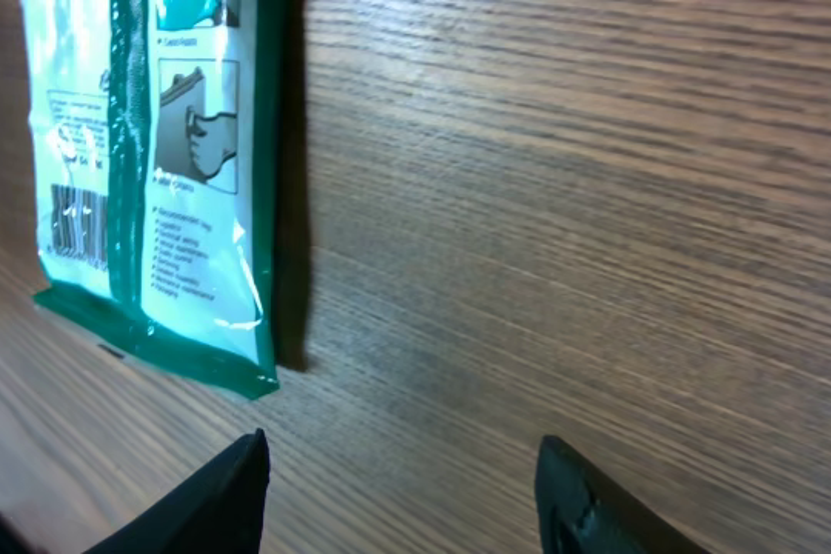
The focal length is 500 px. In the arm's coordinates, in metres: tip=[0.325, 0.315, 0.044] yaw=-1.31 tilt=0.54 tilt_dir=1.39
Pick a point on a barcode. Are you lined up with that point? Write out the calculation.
Barcode: at (79, 205)
Going straight down, the gripper lands at: (493, 363)
Error right in the image ≈ -0.173 m
Error up in the image ≈ 0.040 m
Image right, in the arm's axes = (cos(yaw), sin(yaw)) = (cos(-1.31), sin(-1.31)) = (0.258, -0.966)
Image up, in the arm's axes = (-sin(yaw), cos(yaw)) = (0.966, 0.258)
Move = error right · image right + error up · image up = -0.173 · (0.258, -0.966) + 0.040 · (0.966, 0.258) = (-0.006, 0.177) m
Goal = tip + move = (0.325, 0.315) + (-0.006, 0.177) = (0.319, 0.492) m
Distance to move = √((-0.006)² + 0.177²) = 0.177 m
Lined up (within 0.02 m)? 0.177 ≥ 0.02, so no
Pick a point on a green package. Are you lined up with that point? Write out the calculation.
Green package: at (154, 71)
Going straight down, the gripper lands at: (493, 363)
Error right in the image ≈ -0.121 m
Error up in the image ≈ 0.087 m
Image right, in the arm's axes = (cos(yaw), sin(yaw)) = (cos(-1.31), sin(-1.31)) = (0.258, -0.966)
Image up, in the arm's axes = (-sin(yaw), cos(yaw)) = (0.966, 0.258)
Move = error right · image right + error up · image up = -0.121 · (0.258, -0.966) + 0.087 · (0.966, 0.258) = (0.053, 0.139) m
Goal = tip + move = (0.325, 0.315) + (0.053, 0.139) = (0.378, 0.454) m
Distance to move = √(0.053² + 0.139²) = 0.149 m
Lined up (within 0.02 m)? 0.149 ≥ 0.02, so no
